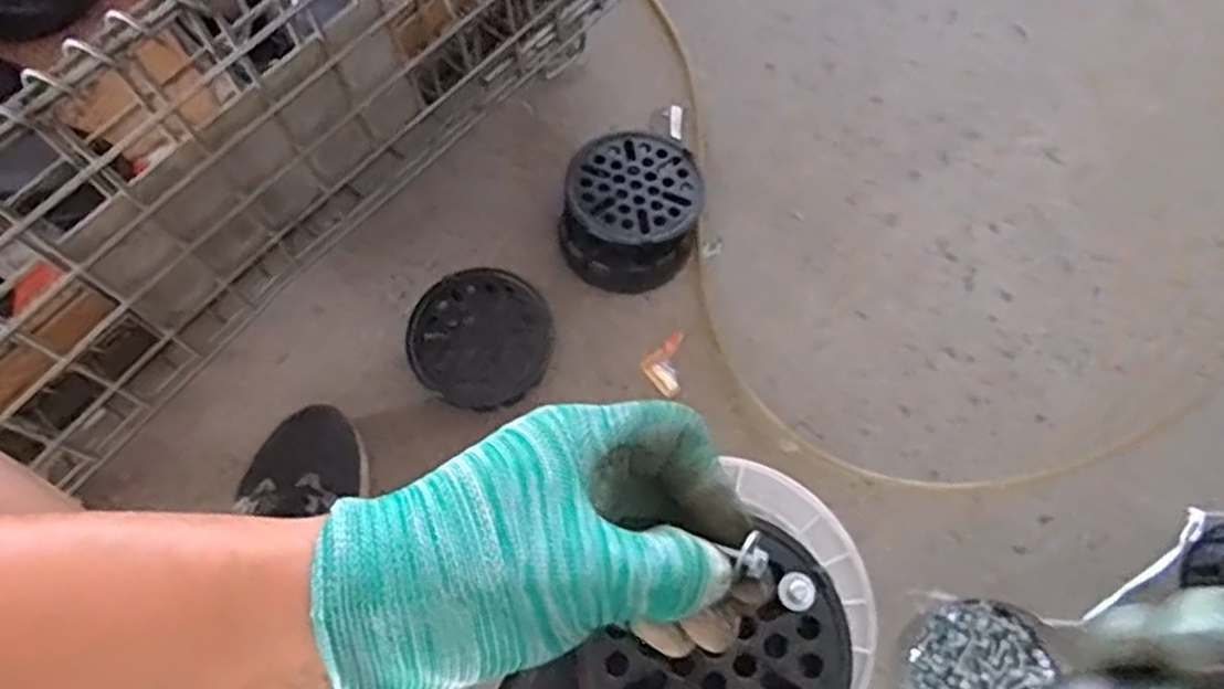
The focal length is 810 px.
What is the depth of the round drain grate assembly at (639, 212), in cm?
79.8
